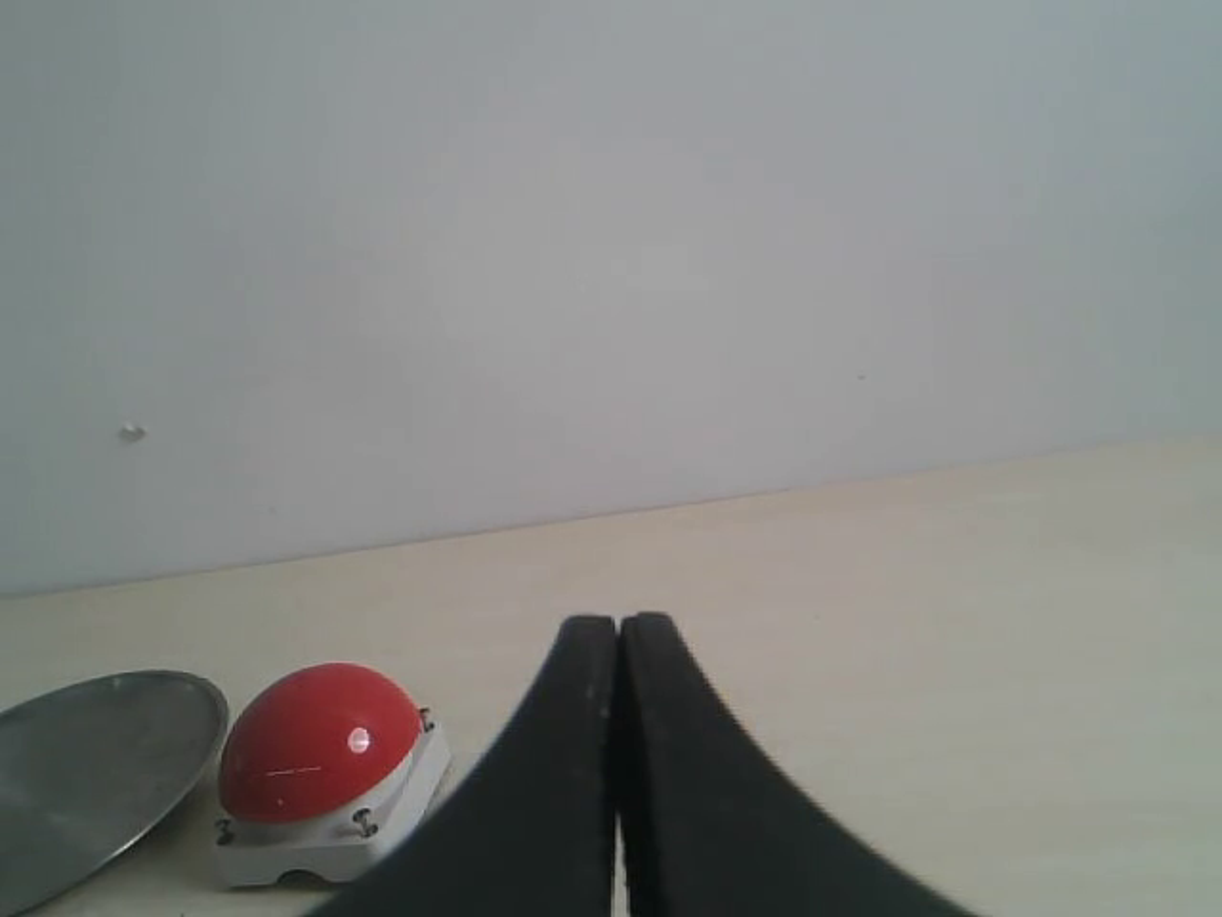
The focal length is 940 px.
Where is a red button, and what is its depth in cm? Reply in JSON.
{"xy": [319, 742], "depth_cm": 40.7}
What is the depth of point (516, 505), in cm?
71.0
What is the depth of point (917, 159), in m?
0.587
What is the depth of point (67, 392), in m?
0.699
